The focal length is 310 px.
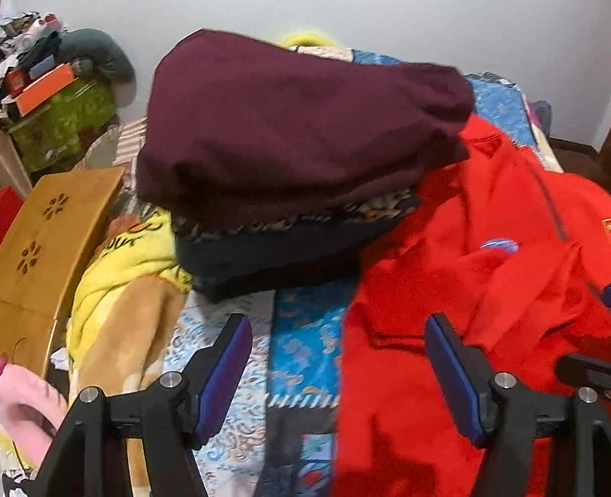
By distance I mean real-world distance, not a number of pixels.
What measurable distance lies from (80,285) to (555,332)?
506 millimetres

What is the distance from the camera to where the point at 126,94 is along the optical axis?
121.5cm

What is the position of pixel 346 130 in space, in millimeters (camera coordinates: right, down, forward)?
(26, -79, 192)

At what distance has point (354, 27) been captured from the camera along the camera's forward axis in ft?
3.496

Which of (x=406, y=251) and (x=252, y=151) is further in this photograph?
(x=406, y=251)

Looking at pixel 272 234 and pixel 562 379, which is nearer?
pixel 562 379

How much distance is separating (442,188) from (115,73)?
148.7 centimetres

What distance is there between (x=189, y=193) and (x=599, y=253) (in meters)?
0.424

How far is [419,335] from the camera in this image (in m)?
0.251

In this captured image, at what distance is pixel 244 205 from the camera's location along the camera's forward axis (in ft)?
0.588

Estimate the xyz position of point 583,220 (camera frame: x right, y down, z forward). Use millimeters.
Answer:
(351, -34, 268)

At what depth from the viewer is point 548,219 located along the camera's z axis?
28.5cm

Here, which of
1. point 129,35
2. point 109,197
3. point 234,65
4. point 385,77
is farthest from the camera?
point 129,35

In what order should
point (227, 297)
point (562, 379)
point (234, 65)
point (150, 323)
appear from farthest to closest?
point (227, 297) > point (150, 323) > point (234, 65) > point (562, 379)

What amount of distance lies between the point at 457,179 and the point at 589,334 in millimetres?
226

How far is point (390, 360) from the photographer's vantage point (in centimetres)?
26.0

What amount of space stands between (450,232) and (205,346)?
0.285m

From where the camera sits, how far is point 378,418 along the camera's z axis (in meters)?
0.228

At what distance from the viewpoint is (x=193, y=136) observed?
14.7 centimetres

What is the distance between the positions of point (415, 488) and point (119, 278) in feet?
1.154

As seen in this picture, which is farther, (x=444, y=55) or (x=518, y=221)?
(x=444, y=55)

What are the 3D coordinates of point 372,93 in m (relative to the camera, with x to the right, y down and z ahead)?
(0.048, -0.115, 0.203)

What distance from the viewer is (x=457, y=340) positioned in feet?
0.291
